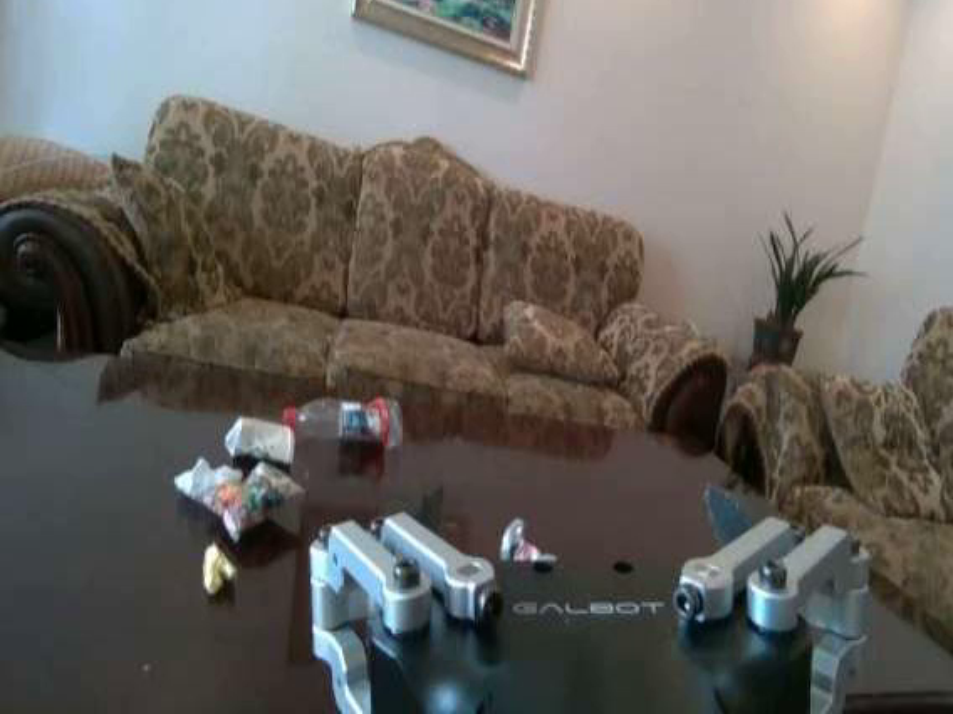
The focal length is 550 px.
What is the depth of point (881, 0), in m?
3.257
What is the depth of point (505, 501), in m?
1.054
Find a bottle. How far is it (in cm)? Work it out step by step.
Location: (374, 421)
Endpoints: (285, 410), (401, 425)
Size in pixels = sqrt((401 - 285)^2 + (425 - 410)^2) = 117 px
True size ≈ 22.0 cm
Depth = focal length * true size / size in pixels = 550 * 22.0 / 117 = 103.4 cm
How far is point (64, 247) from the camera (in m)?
1.493
